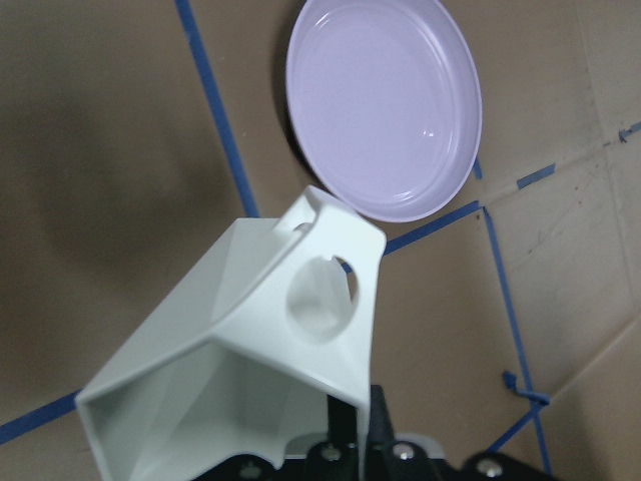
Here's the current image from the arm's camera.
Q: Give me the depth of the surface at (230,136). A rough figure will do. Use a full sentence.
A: Relative to the camera, the surface at (230,136) sits at a depth of 329 mm.
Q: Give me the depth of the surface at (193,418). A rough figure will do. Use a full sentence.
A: Relative to the camera, the surface at (193,418) sits at a depth of 174 mm.
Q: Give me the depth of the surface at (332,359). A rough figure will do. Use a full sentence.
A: Relative to the camera, the surface at (332,359) sits at a depth of 142 mm.
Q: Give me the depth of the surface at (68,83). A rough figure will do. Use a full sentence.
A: Relative to the camera, the surface at (68,83) sits at a depth of 281 mm.
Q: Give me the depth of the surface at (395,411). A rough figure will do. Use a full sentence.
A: Relative to the camera, the surface at (395,411) sits at a depth of 409 mm.
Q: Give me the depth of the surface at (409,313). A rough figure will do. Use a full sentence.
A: Relative to the camera, the surface at (409,313) sits at a depth of 417 mm.
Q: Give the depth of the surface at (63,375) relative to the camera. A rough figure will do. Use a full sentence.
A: The distance between the camera and the surface at (63,375) comes out to 283 mm.
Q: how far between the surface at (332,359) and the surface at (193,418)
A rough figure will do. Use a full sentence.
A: The vector from the surface at (332,359) to the surface at (193,418) has a length of 68 mm.
